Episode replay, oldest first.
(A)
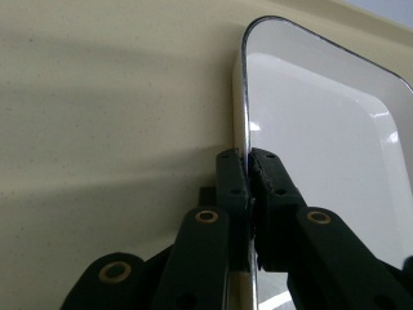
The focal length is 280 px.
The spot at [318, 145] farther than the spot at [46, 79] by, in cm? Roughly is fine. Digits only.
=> 6
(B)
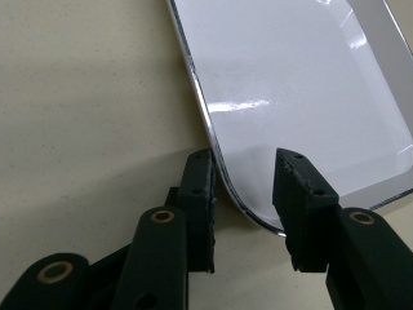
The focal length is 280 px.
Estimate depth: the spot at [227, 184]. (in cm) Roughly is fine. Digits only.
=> 9
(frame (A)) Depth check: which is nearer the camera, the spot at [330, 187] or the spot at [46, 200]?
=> spot at [46, 200]
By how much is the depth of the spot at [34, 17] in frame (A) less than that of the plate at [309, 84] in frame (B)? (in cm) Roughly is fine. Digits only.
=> 6
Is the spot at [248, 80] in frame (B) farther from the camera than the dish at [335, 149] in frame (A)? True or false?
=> False
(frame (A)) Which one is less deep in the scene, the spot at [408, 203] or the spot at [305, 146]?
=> spot at [305, 146]
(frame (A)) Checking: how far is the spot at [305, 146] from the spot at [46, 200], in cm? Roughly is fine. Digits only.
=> 13
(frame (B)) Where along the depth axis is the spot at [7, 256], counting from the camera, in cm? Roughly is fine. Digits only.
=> 9
